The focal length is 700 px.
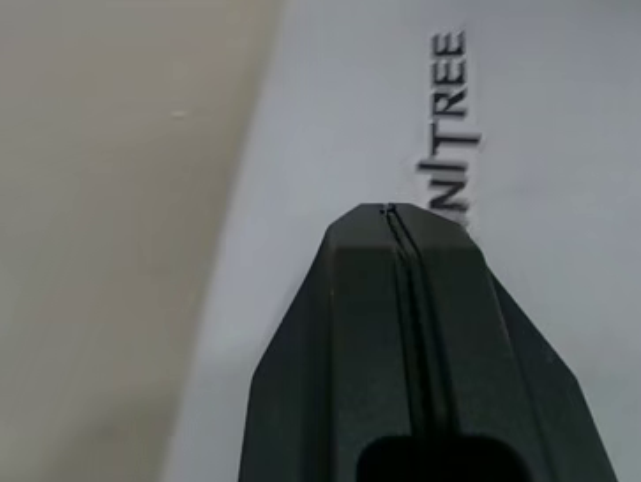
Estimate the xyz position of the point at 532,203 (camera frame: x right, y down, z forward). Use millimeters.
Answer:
(31, -6, 103)

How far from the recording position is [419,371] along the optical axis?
0.214 ft

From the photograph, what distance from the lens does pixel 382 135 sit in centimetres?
11.6

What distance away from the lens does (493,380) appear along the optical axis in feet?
0.209

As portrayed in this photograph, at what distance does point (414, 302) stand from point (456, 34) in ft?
0.240

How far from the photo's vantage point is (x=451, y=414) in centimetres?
6.2

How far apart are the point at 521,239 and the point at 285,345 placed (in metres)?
0.046

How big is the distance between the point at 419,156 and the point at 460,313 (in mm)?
49

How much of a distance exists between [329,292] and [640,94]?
0.072 m

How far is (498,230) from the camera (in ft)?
0.330

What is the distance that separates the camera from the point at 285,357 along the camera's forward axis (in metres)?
0.066

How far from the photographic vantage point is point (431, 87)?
12.0 cm

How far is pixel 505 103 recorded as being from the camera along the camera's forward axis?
0.375 ft

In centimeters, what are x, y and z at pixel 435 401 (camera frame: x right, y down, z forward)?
(1.0, 1.4, 6.3)

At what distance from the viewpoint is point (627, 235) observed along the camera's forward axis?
97 millimetres

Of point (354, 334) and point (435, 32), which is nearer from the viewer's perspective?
point (354, 334)

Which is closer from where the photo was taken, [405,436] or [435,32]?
[405,436]

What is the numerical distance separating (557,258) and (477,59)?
43 millimetres

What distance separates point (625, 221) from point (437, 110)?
0.036 m

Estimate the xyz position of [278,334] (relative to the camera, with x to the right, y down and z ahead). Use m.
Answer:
(-0.004, 0.009, 0.070)
